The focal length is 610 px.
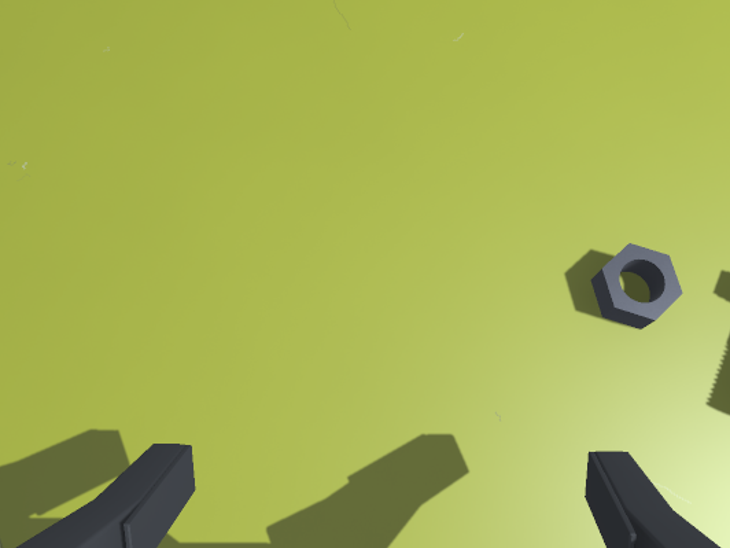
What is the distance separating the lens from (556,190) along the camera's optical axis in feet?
0.78

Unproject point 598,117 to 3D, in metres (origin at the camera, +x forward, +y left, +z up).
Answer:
(0.248, -0.097, 0.065)

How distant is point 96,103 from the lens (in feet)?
0.85

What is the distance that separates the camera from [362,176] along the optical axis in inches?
9.59

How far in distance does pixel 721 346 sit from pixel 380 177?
5.63 inches

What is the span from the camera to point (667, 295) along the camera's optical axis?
0.682 feet

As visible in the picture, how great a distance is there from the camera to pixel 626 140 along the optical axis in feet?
0.80

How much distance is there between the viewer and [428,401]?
21.3 cm

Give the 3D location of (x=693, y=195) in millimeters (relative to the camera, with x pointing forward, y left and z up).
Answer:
(235, -131, 31)

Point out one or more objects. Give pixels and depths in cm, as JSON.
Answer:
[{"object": "nut", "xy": [653, 278], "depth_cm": 21.7}]

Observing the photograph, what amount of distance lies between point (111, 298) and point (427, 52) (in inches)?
6.27

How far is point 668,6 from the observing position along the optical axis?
10.44 inches

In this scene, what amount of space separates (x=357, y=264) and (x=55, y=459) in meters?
0.12

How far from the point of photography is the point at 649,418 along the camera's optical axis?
0.681 ft
